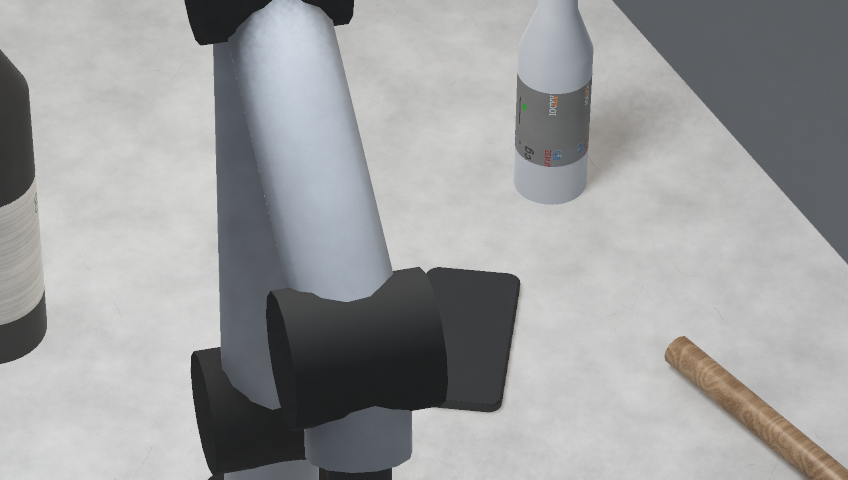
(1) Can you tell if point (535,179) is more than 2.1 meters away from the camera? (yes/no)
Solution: Yes
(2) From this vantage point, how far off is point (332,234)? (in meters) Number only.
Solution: 2.17
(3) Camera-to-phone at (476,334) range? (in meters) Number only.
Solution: 2.74
